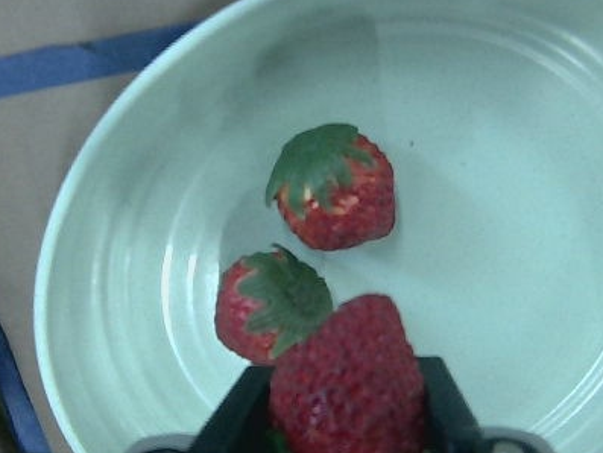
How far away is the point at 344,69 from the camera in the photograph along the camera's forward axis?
0.175 meters

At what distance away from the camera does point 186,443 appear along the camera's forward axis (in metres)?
0.115

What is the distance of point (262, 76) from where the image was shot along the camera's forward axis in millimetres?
171

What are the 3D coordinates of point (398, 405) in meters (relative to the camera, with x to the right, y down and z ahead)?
(0.017, 0.032, 0.129)

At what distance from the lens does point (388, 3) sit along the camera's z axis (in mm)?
163

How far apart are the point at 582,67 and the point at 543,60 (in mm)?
10

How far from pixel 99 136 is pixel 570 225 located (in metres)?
0.132

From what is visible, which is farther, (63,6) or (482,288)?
(482,288)

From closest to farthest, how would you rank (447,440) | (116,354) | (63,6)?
(447,440) < (63,6) < (116,354)

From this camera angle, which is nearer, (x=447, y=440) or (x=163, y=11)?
(x=447, y=440)

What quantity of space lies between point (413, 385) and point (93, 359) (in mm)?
98

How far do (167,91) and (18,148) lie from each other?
0.049m

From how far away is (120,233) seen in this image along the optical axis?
181mm

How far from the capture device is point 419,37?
17.2 cm

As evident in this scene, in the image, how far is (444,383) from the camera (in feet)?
0.440

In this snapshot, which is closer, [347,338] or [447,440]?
[447,440]

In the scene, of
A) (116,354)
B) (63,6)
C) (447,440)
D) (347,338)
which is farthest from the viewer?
(116,354)

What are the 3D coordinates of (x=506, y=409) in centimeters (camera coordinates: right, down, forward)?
(6.6, 5.9, 23.1)

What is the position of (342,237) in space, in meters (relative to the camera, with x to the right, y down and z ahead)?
(0.010, 0.003, 0.173)

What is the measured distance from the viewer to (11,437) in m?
0.223

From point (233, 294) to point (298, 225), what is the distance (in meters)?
0.025

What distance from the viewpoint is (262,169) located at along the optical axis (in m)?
0.186

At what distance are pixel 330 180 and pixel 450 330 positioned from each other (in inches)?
2.97
